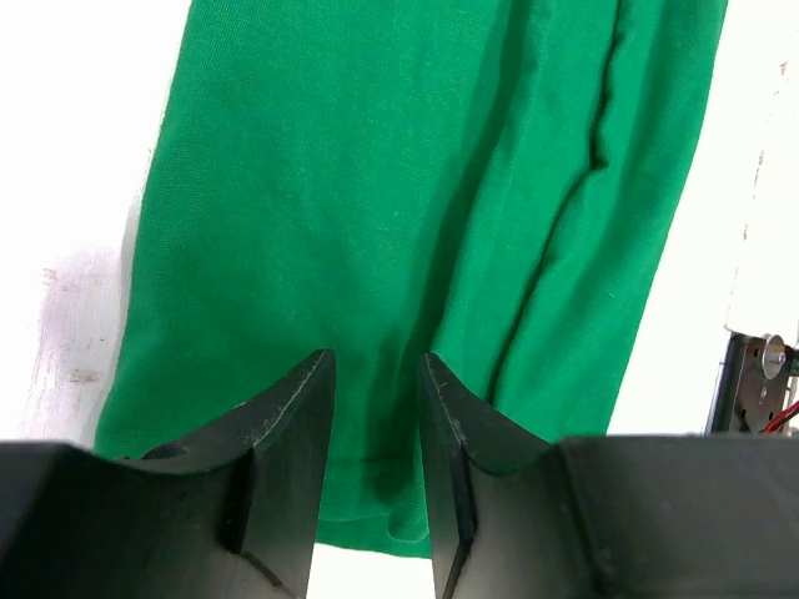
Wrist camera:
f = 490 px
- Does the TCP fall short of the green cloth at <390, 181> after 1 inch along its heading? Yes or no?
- yes
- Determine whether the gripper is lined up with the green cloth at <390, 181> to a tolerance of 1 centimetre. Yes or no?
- no
